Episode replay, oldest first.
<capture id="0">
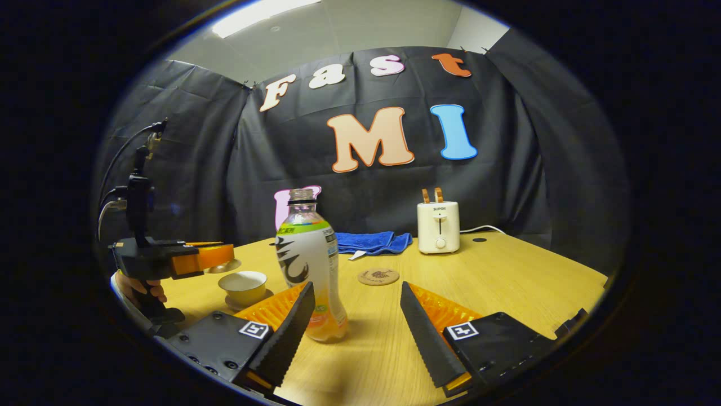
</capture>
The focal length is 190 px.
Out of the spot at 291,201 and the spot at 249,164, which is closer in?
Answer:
spot at 291,201
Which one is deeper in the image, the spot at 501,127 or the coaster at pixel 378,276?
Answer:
spot at 501,127
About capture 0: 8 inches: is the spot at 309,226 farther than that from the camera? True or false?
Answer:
false
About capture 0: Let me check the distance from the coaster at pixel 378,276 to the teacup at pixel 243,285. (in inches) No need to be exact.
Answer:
11
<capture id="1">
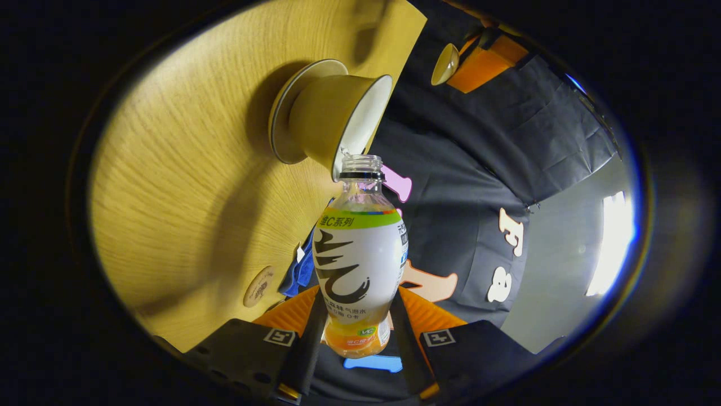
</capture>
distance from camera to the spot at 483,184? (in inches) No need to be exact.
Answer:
35
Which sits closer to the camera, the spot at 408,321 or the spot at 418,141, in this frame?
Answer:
spot at 408,321
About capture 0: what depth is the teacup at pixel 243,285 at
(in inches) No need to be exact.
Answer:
9
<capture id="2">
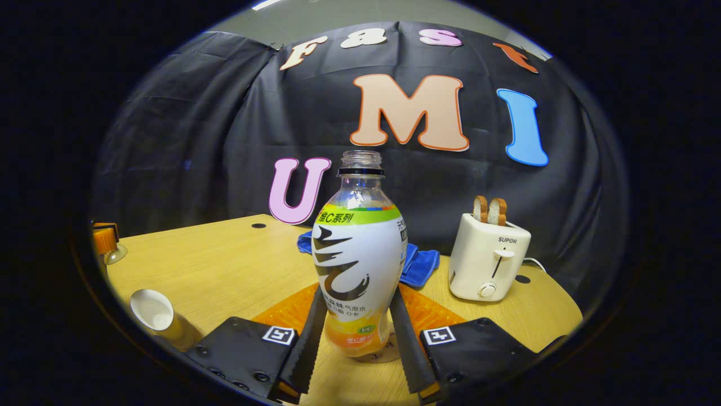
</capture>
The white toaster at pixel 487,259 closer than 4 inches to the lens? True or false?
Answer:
false
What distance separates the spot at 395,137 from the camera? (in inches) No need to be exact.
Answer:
20
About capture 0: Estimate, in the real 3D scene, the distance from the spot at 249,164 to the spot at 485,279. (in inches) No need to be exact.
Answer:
49
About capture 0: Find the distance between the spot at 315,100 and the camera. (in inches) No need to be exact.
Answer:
31
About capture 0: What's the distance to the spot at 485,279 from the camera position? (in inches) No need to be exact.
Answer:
11
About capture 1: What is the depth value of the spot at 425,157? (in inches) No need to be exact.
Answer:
34
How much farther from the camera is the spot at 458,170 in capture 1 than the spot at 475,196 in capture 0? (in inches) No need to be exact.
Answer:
8
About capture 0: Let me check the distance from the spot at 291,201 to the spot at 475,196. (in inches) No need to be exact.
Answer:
30
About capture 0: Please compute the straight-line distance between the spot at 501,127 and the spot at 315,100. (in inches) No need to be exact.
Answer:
38
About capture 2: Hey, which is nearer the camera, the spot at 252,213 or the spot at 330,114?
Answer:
spot at 330,114
